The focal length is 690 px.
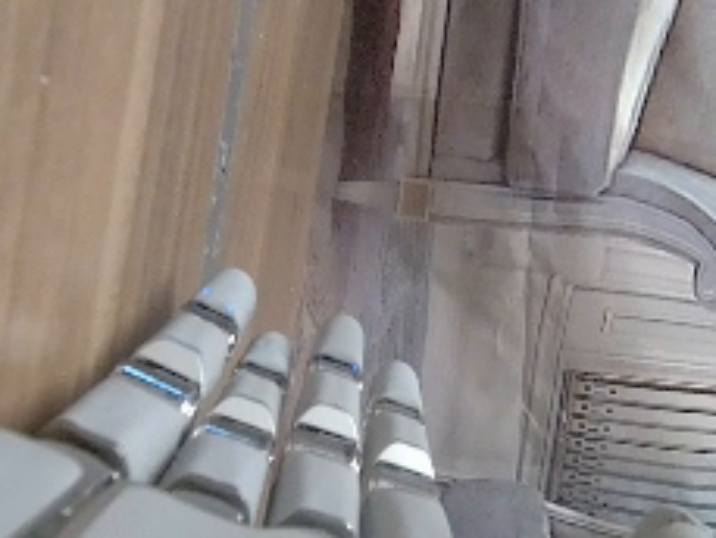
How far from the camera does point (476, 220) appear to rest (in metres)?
0.503

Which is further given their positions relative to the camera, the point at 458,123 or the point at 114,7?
the point at 458,123

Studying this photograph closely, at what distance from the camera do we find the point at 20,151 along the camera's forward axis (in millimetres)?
116

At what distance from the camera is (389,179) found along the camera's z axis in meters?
0.516

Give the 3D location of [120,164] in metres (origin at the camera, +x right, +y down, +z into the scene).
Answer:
(-0.050, -0.020, 0.156)

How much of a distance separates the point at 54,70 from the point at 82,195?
0.92 inches

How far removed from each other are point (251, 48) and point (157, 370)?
0.161 m

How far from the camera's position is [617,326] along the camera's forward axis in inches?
19.25

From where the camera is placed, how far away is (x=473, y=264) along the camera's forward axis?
0.507 meters

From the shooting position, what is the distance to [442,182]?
1.662ft

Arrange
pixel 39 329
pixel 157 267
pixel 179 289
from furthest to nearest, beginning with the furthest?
pixel 179 289 → pixel 157 267 → pixel 39 329

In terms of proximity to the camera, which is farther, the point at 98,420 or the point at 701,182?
the point at 701,182

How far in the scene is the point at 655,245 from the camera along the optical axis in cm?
49.8

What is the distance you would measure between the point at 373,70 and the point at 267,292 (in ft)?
0.725

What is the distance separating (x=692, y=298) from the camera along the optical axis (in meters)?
0.501

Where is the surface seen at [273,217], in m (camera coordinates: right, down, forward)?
(-0.039, -0.021, 0.344)

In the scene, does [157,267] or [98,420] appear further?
[157,267]

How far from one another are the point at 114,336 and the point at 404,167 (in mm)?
372

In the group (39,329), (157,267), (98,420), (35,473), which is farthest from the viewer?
(157,267)

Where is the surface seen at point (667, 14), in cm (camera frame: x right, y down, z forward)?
(22.3, -16.6, 51.0)

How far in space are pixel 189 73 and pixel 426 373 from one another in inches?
13.82

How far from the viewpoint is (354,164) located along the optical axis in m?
0.522

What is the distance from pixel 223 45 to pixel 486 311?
1.073 ft
